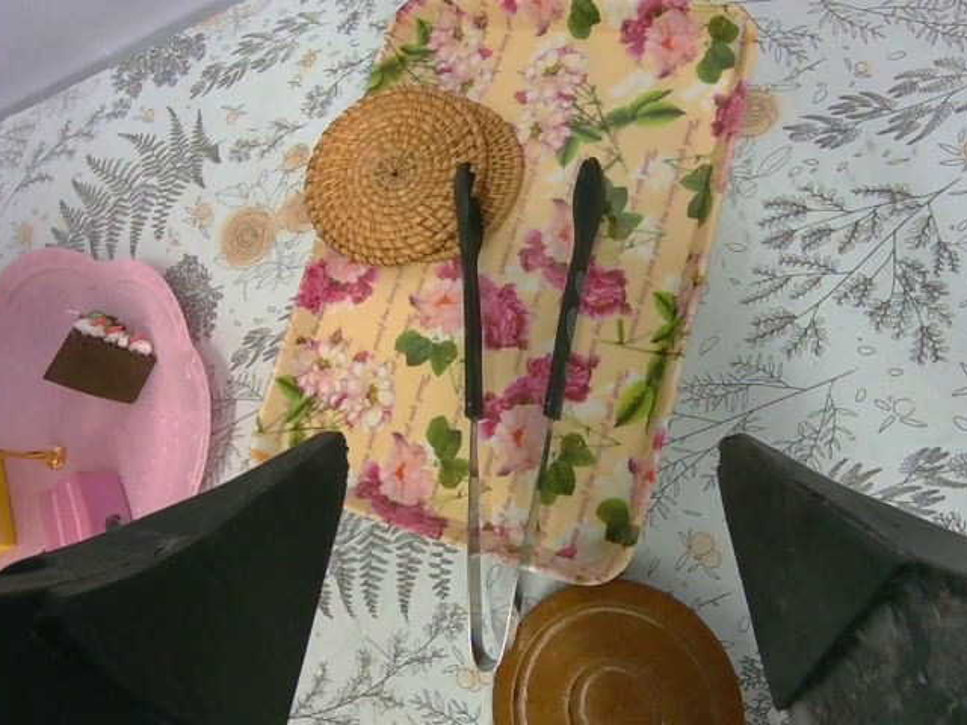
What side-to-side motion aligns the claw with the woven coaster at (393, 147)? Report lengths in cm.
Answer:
Something like 7.8 centimeters left.
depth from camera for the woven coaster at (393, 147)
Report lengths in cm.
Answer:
Looks like 36.1 centimeters.
